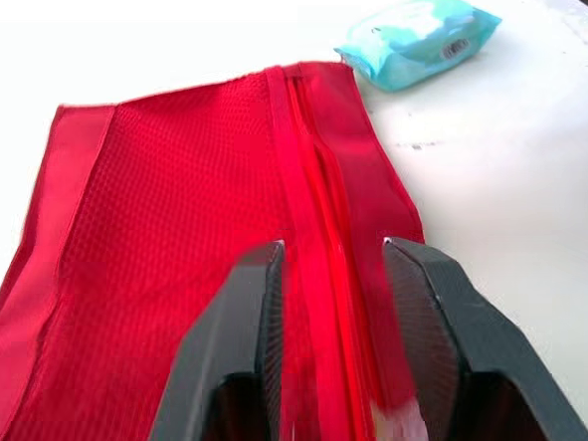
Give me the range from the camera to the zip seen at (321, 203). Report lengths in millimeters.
152
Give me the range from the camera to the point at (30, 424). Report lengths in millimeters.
118
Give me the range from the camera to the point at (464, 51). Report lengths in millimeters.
231
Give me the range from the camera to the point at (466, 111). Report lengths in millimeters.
219
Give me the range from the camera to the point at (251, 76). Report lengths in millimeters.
235
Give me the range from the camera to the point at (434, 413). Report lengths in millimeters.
69
